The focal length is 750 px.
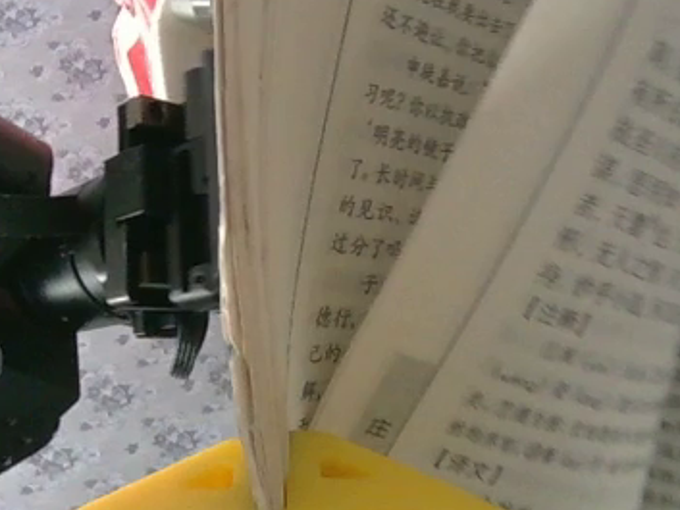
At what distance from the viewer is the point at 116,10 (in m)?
0.767

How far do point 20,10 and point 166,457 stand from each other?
49.9cm

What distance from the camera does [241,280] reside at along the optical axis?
2.86 inches

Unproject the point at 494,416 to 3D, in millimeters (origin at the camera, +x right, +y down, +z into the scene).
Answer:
(24, 25, 123)

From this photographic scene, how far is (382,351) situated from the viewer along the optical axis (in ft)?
0.360

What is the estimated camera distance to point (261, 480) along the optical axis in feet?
0.242

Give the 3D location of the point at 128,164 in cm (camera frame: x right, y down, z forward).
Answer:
(-5.8, -2.5, 20.0)

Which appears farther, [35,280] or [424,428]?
[35,280]

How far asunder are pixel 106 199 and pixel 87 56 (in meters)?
0.623

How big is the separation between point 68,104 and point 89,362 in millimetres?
273

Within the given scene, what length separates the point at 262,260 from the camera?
0.244 ft

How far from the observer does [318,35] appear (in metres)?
0.100

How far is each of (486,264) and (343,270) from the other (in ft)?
0.070

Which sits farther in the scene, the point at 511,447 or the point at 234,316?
the point at 511,447

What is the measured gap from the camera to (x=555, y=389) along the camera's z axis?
0.129 meters

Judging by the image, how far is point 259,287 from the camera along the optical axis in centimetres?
7.4

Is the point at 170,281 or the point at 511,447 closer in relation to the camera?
the point at 511,447

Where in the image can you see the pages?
(553, 70)
